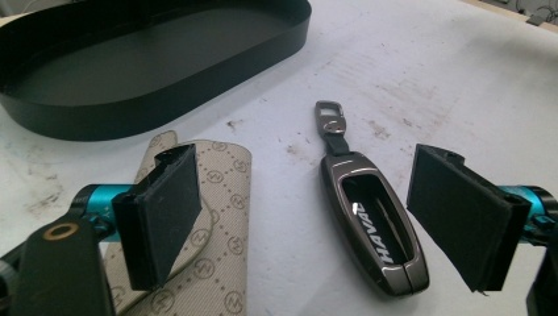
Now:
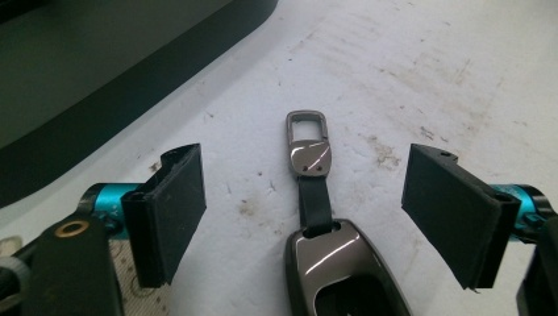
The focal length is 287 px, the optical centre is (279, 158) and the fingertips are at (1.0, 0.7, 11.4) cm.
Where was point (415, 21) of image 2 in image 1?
[399, 61]
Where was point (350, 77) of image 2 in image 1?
[356, 87]
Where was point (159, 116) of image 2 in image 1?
[230, 97]
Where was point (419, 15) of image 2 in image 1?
[402, 58]
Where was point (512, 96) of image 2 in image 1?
[464, 108]
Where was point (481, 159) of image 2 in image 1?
[443, 139]
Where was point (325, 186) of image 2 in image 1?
[344, 139]
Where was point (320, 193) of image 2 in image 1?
[340, 141]
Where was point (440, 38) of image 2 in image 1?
[416, 72]
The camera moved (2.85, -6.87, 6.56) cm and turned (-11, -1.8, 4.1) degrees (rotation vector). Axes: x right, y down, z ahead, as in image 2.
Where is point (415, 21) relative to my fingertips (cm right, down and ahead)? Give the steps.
Same point in image 1: (399, 61)
Lens distortion: small
Without the rotation = (399, 61) rotated by (11, 1.8, -4.1) degrees = (412, -18)
Parallax in y = -18 - 21 = -39 px
Pixels from centre = -18 - 158 = -176 px
Depth = (focal length * move down - pixels from centre * move ahead) / parallax = (287 * (-6.87) - (-176) * 6.56) / (-39) = (-1971.69 - (-1154.56)) / (-39) = -817.13 / (-39) = 21.0 cm
Right of the camera: about 10.1 cm
Down from the camera: about -10.1 cm
From the fingertips = (right, down, depth) - fingertips = (10.1, -10.1, 21.0) - (1.0, 0.7, 11.4) = (9.1, -10.8, 9.6) cm
Between the fingers? no
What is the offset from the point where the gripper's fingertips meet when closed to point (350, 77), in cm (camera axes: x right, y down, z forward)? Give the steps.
Same point in image 1: (356, 87)
Lens distortion: small
Without the rotation = (356, 87) rotated by (11, 1.8, -4.1) degrees = (364, 18)
Parallax in y = 18 - 77 = -59 px
Pixels from centre = 18 - 158 = -140 px
Depth = (focal length * move down - pixels from centre * move ahead) / parallax = (287 * (-6.87) - (-140) * 6.56) / (-59) = (-1971.69 - (-918.4)) / (-59) = -1053.29 / (-59) = 17.9 cm
Right of the camera = (x - centre x) * depth / focal length = (350 - 279) * 17.9 / 287 = 4.4 cm
Down from the camera = (y - centre y) * depth / focal length = (77 - 158) * 17.9 / 287 = -5.1 cm
From the fingertips = (right, down, depth) - fingertips = (4.4, -5.1, 17.9) - (1.0, 0.7, 11.4) = (3.4, -5.8, 6.5) cm
Between the fingers? no
